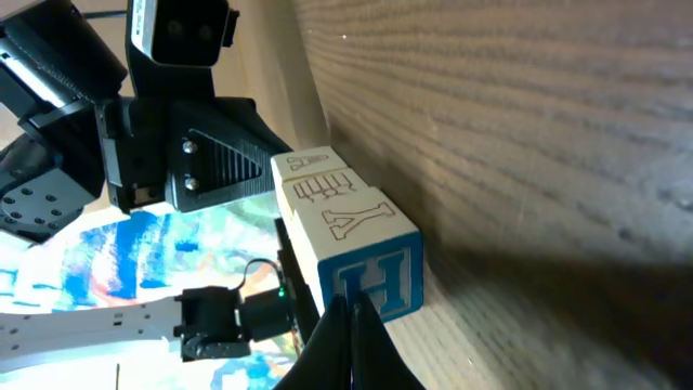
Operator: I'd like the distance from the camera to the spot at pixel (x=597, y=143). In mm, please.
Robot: The camera is 42 mm from the spot at pixel (x=597, y=143).
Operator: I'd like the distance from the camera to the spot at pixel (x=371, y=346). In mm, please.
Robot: The camera is 65 mm from the spot at pixel (x=371, y=346).
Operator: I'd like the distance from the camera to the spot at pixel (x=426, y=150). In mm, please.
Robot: The camera is 82 mm from the spot at pixel (x=426, y=150).
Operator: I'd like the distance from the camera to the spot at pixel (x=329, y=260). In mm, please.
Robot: The camera is 88 mm from the spot at pixel (x=329, y=260).
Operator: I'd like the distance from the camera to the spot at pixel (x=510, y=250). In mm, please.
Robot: The camera is 61 mm from the spot at pixel (x=510, y=250).
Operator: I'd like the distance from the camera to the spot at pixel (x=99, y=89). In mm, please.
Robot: The camera is 226 mm from the spot at pixel (x=99, y=89).
